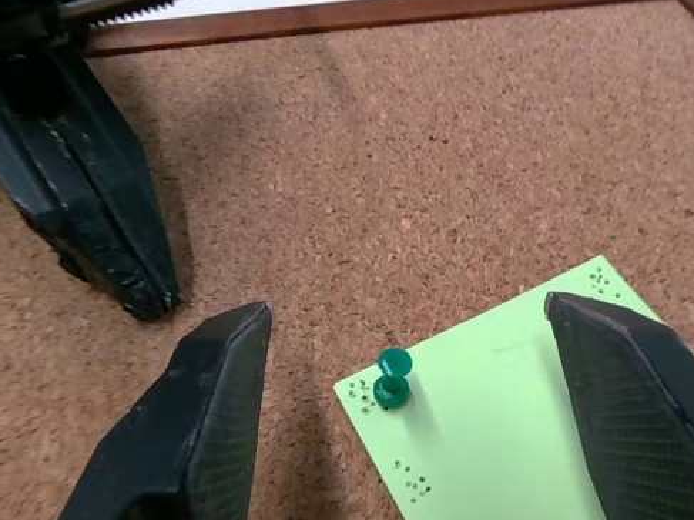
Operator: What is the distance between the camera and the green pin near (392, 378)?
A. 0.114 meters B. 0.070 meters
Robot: A
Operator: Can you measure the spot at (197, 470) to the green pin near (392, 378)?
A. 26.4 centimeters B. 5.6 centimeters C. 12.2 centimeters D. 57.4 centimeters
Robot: B
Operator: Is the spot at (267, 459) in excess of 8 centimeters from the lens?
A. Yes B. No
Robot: A
